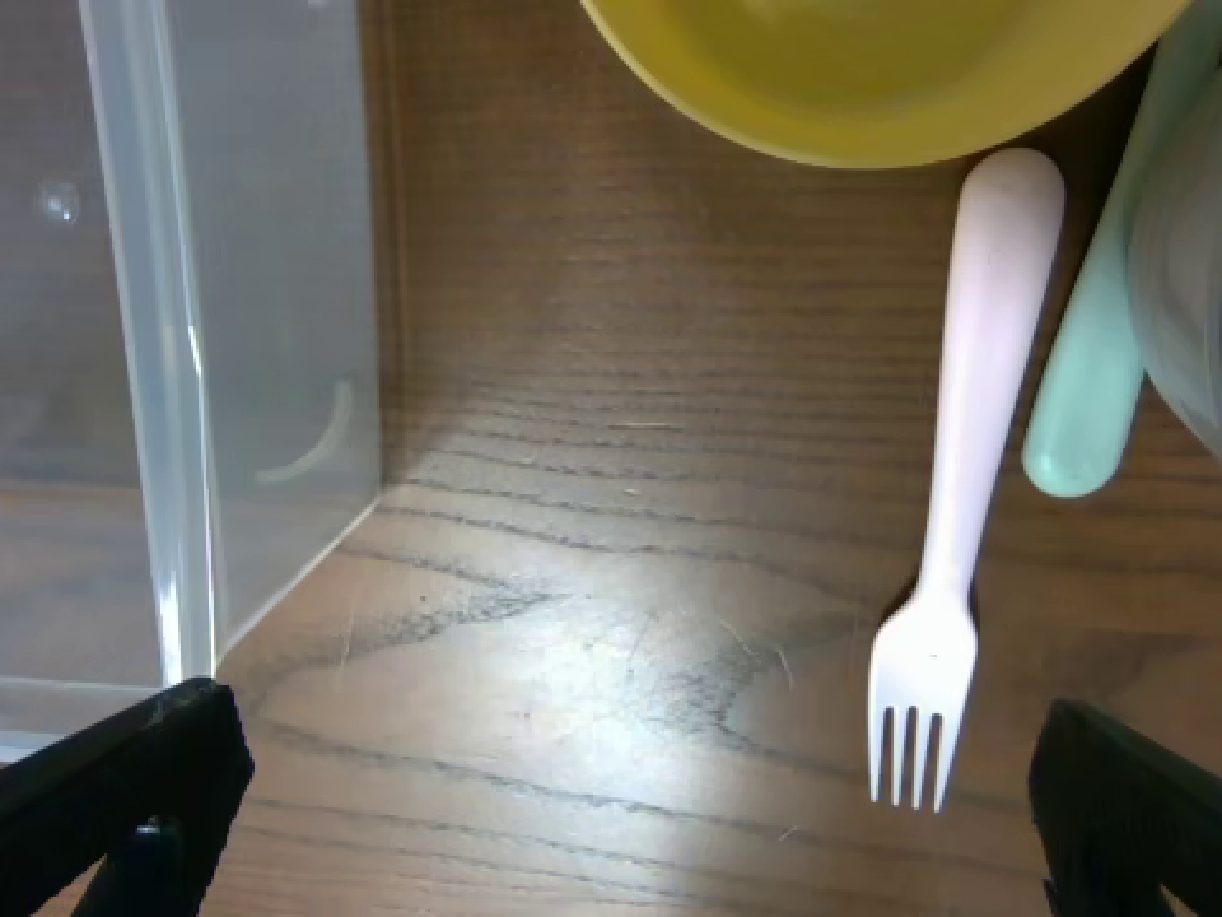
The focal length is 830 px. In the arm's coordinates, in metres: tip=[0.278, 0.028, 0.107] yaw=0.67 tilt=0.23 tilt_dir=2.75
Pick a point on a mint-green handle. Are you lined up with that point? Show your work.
Mint-green handle: at (1083, 411)
Spot straight below the gripper: (683, 487)
Offset right in the image ~ 0.090 m
Offset up in the image ~ 0.025 m
Image right, in the arm's axes = (cos(yaw), sin(yaw)) = (cos(0.67), sin(0.67)) = (0.784, 0.621)
Image up, in the arm's axes = (-sin(yaw), cos(yaw)) = (-0.621, 0.784)
Move = offset right * image right + offset up * image up = 0.090 * (0.784, 0.621) + 0.025 * (-0.621, 0.784) = (0.055, 0.075) m
New position = tip + move = (0.278, 0.028) + (0.055, 0.075) = (0.333, 0.103) m
Distance to move = sqrt(0.055**2 + 0.075**2) = 0.093 m
Lined up (within 0.02 m)? 0.093 >= 0.02, so no
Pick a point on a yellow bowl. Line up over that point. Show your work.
Yellow bowl: at (851, 85)
Spot straight below the gripper: (683, 487)
Offset right in the image ~ 0.035 m
Offset up in the image ~ 0.094 m
Image right, in the arm's axes = (cos(yaw), sin(yaw)) = (cos(0.67), sin(0.67)) = (0.784, 0.621)
Image up, in the arm's axes = (-sin(yaw), cos(yaw)) = (-0.621, 0.784)
Move = offset right * image right + offset up * image up = 0.035 * (0.784, 0.621) + 0.094 * (-0.621, 0.784) = (-0.031, 0.095) m
New position = tip + move = (0.278, 0.028) + (-0.031, 0.095) = (0.247, 0.123) m
Distance to move = sqrt((-0.031)**2 + 0.095**2) = 0.100 m
Lined up already (within 0.02 m)? 0.100 >= 0.02, so no
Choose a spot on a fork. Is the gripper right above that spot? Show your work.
Fork: at (1009, 212)
Spot straight below the gripper: (683, 487)
Offset right in the image ~ 0.070 m
Offset up in the image ~ 0.067 m
Image right, in the arm's axes = (cos(yaw), sin(yaw)) = (cos(0.67), sin(0.67)) = (0.784, 0.621)
Image up, in the arm's axes = (-sin(yaw), cos(yaw)) = (-0.621, 0.784)
Move = offset right * image right + offset up * image up = 0.070 * (0.784, 0.621) + 0.067 * (-0.621, 0.784) = (0.013, 0.096) m
New position = tip + move = (0.278, 0.028) + (0.013, 0.096) = (0.291, 0.124) m
Distance to move = sqrt(0.013**2 + 0.096**2) = 0.097 m
Lined up (within 0.02 m)? 0.097 >= 0.02, so no
